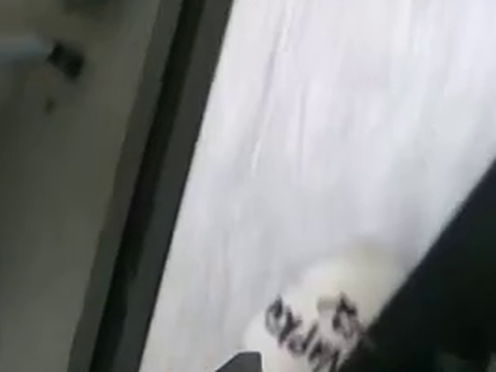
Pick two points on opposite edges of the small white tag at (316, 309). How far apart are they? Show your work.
Actual size ≈ 1.8 cm
Endpoints: (291, 290), (359, 343)
Size in pixels = √((359 − 291)² + (343 − 290)²) = 86 px
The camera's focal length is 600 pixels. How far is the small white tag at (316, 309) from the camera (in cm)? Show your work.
Distance = focal length × actual size / size in pixels = 600 × 1.8 / 86 = 12.6 cm
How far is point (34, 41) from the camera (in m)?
0.89
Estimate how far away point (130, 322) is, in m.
0.14
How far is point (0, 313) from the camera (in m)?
0.92
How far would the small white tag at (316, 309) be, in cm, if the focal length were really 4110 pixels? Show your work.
Distance = focal length × actual size / size in pixels = 4110 × 1.8 / 86 = 86.0 cm
